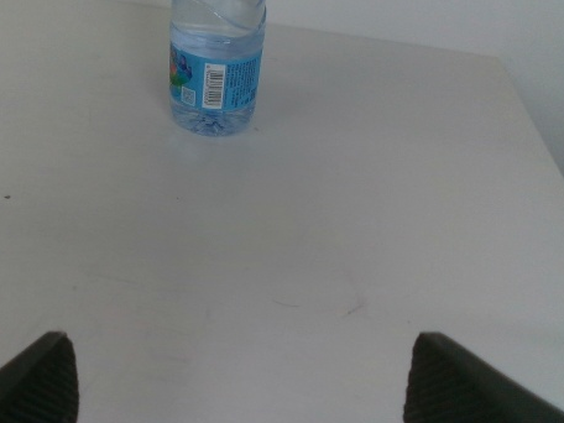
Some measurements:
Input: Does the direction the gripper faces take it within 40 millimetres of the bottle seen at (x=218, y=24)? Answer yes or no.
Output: no
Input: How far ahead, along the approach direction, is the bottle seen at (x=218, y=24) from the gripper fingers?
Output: 28.1 centimetres ahead.
